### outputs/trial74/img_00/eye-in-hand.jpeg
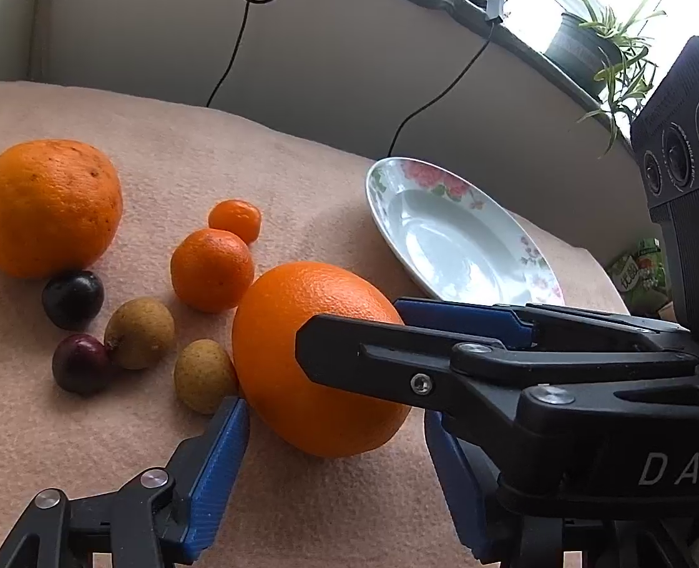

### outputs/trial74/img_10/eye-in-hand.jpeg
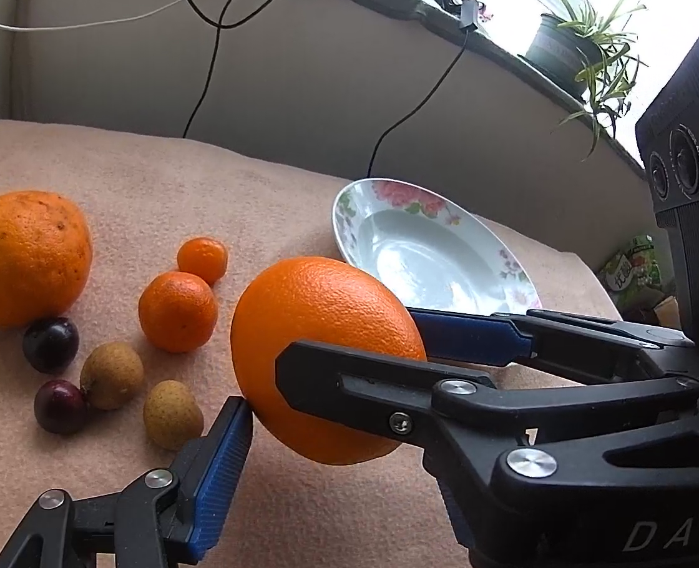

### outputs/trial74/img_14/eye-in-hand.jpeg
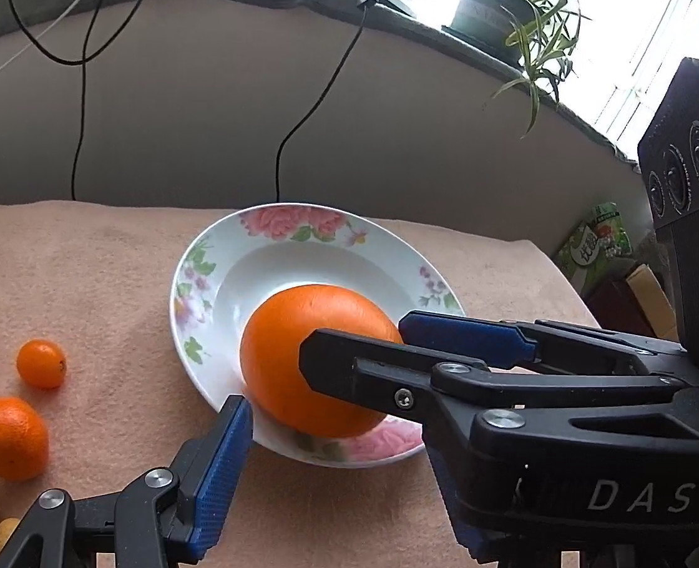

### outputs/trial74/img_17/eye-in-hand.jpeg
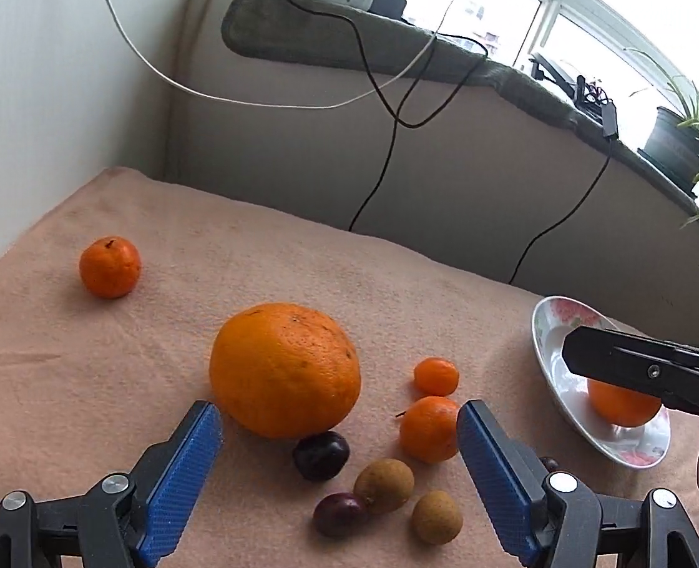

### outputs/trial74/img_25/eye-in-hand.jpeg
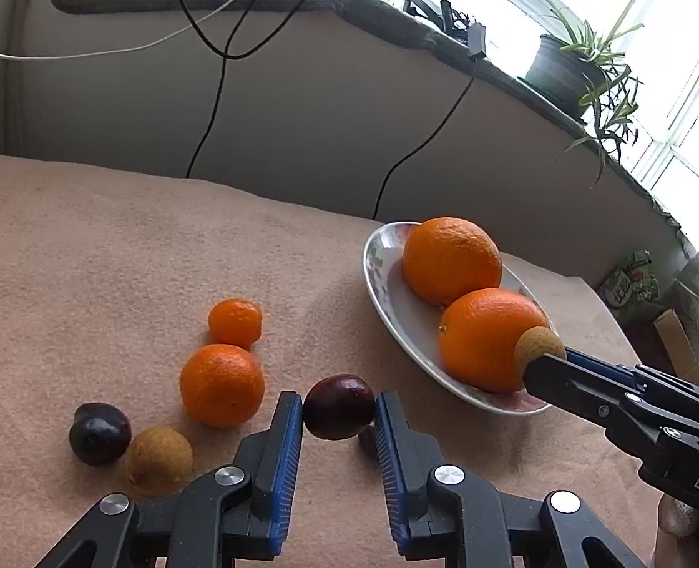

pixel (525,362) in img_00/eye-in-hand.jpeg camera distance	65 mm
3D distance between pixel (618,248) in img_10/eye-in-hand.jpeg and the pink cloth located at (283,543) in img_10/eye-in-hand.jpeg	958 mm
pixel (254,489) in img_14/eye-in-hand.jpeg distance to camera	154 mm
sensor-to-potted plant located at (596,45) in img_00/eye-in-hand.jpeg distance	440 mm
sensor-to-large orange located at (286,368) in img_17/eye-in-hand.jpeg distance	152 mm
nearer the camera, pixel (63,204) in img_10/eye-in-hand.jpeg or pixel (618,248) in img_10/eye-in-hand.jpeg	Pixel (63,204) in img_10/eye-in-hand.jpeg
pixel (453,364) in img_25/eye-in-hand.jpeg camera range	219 mm
